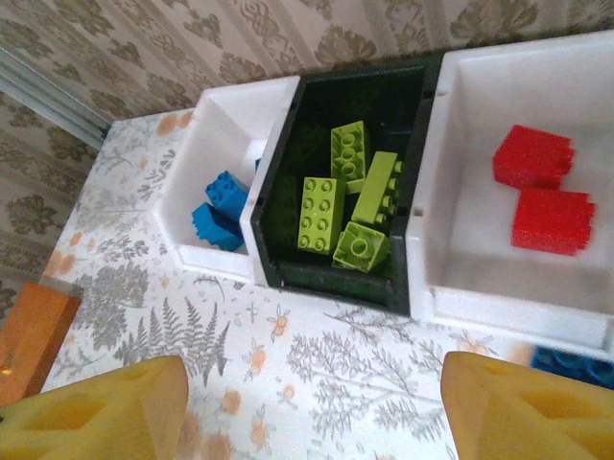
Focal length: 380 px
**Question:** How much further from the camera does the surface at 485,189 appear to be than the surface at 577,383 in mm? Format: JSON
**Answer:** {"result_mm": 219}

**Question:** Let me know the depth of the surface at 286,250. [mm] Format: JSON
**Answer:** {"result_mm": 313}

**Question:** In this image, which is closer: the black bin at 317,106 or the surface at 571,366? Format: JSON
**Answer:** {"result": "surface at 571,366"}

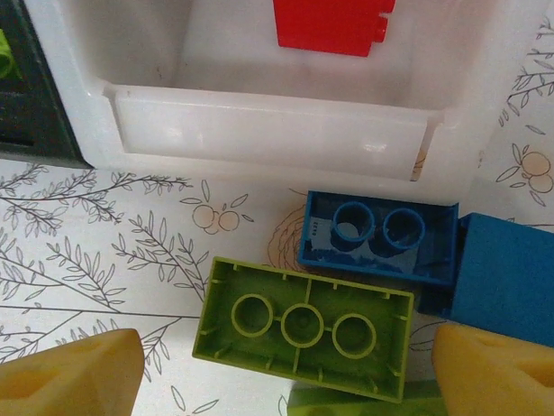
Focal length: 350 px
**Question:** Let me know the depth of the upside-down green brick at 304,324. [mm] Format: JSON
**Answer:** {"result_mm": 111}

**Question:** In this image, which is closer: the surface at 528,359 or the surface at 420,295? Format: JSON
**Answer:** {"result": "surface at 528,359"}

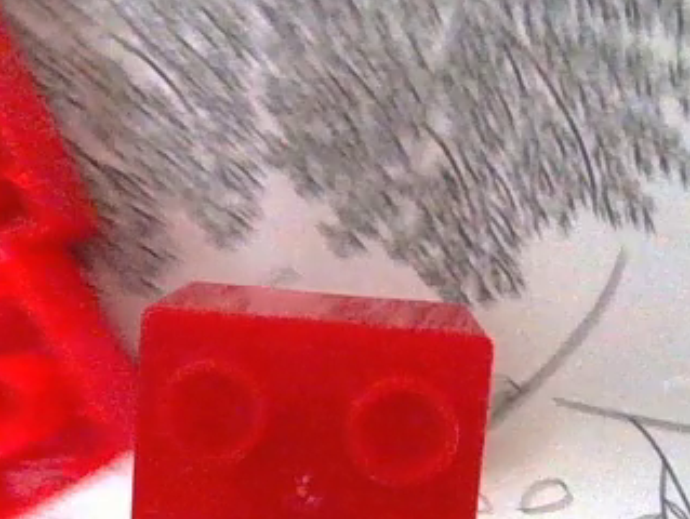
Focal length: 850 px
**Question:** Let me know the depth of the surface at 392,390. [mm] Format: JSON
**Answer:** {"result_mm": 74}

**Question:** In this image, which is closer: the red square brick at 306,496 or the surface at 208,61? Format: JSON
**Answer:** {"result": "red square brick at 306,496"}

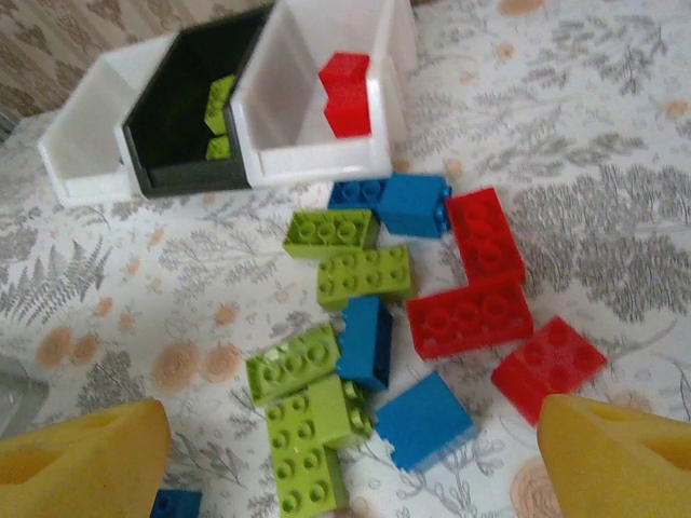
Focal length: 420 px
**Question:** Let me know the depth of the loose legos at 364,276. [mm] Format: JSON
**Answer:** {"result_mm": 270}

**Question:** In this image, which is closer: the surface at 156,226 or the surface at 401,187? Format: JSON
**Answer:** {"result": "surface at 401,187"}

